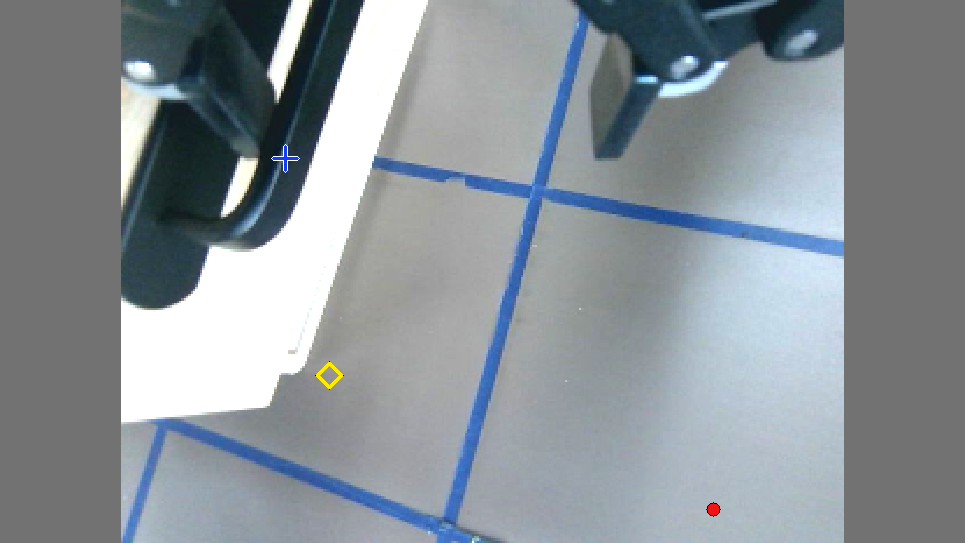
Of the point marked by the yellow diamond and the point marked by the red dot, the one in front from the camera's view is the point marked by the red dot.
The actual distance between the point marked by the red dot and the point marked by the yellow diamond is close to two hundred sixty-four millimetres.
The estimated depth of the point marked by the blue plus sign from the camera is one hundred thirty-four millimetres.
